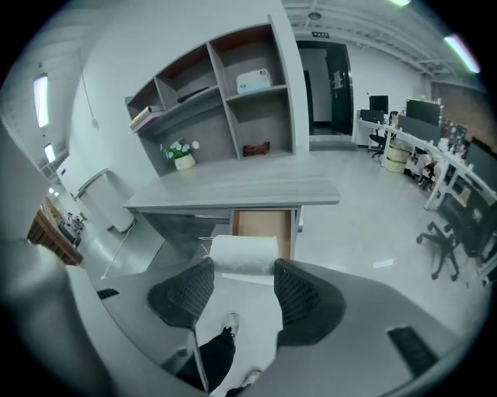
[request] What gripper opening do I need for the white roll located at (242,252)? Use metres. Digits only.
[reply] 0.032
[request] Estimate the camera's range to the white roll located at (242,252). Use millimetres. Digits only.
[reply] 90
